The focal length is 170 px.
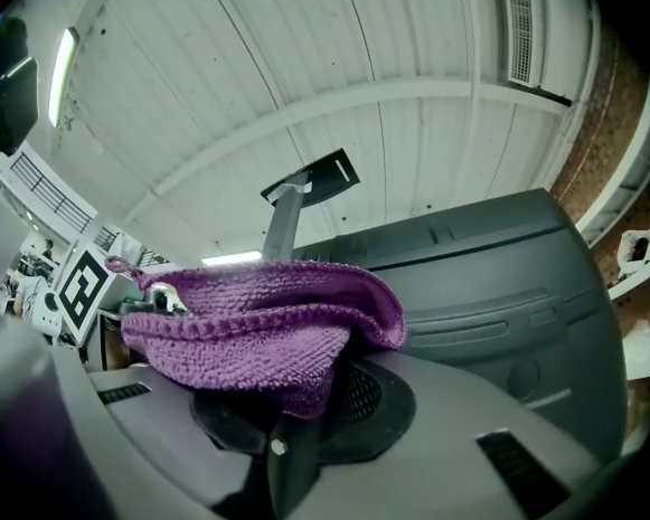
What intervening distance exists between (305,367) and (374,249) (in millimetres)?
279

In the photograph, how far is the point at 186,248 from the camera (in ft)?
8.50

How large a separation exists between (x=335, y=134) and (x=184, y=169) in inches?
58.22

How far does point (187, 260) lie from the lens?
9.758 feet

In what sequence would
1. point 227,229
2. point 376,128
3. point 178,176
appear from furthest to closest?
point 227,229 → point 178,176 → point 376,128

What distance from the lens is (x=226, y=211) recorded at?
188.0cm

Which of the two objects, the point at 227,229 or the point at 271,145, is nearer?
the point at 271,145

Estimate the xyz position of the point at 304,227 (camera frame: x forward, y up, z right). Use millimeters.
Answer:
(2171, 428, -263)

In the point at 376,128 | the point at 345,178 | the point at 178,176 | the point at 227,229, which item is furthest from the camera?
the point at 227,229

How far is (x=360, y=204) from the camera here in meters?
1.80

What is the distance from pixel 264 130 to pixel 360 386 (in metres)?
1.45

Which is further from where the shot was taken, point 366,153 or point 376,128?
point 366,153

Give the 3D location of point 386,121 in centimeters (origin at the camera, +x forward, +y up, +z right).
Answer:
(103.5, 105.2, 49.1)

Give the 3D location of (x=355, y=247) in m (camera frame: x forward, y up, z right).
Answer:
(0.347, 0.025, 0.063)

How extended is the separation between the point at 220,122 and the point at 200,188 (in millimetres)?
849

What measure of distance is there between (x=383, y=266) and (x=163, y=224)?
3.17 m

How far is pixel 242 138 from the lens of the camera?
103.3 cm

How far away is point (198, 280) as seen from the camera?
0.195ft

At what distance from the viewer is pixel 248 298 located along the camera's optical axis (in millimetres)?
66

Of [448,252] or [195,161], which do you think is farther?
[195,161]

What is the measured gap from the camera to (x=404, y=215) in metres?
1.90

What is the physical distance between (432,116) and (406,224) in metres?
1.36

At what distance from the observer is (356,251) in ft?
1.10
